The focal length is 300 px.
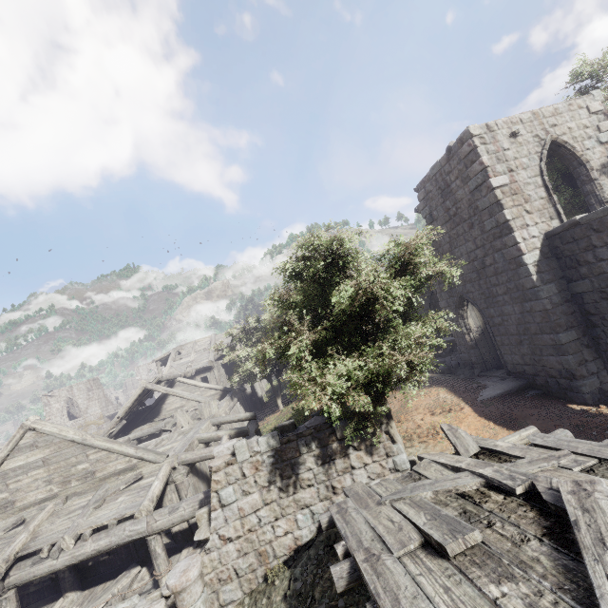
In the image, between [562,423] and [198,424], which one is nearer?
[562,423]

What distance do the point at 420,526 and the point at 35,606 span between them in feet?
47.6

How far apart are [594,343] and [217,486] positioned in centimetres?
1278

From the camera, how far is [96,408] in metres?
38.2

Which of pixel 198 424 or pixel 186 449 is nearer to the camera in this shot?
pixel 186 449

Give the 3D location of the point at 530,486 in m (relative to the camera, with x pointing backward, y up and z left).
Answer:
(-4.39, -2.64, -3.28)

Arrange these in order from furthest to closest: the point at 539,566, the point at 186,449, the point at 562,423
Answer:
the point at 186,449 > the point at 562,423 > the point at 539,566

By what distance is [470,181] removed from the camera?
11.6 m

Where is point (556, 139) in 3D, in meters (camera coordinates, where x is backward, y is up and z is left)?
(-11.30, 6.13, -9.38)

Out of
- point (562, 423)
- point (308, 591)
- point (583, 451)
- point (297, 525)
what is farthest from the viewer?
point (562, 423)

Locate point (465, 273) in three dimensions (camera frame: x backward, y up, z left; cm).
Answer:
(-1368, 139, -725)

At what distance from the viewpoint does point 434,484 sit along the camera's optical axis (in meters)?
5.33

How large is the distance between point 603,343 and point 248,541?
40.8 feet

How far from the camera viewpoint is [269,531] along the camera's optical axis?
7.62 meters

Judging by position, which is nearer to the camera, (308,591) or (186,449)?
(308,591)

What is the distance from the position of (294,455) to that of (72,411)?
47.6m

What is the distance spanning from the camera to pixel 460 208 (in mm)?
12680

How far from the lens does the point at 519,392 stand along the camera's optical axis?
1188cm

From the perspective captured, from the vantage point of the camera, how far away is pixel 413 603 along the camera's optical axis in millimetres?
3104

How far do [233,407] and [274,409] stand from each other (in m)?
6.65

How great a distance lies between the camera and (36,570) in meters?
8.88

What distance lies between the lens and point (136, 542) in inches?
436

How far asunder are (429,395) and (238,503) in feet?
29.2
